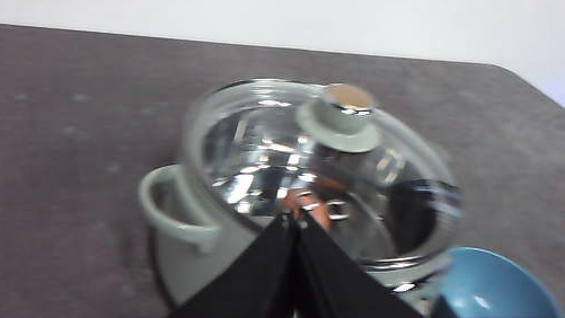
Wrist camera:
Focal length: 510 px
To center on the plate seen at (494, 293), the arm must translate right.
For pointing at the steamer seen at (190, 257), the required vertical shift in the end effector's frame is down.
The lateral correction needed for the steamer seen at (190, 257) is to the left.
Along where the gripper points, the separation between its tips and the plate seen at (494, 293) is 29.4 centimetres.
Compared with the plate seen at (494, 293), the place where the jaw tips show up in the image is higher.
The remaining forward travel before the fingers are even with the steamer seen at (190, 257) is 19.2 centimetres.
